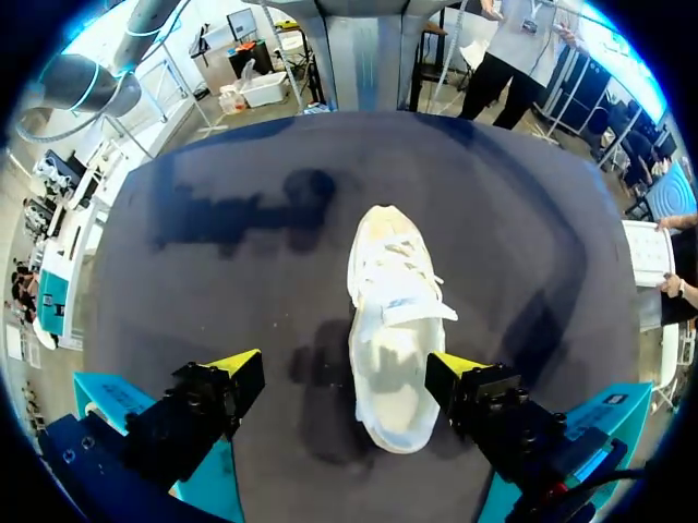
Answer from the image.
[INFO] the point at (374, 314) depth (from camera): 16 cm.
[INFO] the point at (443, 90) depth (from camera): 162 cm.
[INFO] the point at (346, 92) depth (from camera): 64 cm.
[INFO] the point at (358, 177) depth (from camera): 37 cm.
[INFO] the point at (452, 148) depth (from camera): 38 cm.
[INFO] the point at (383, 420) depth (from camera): 18 cm.
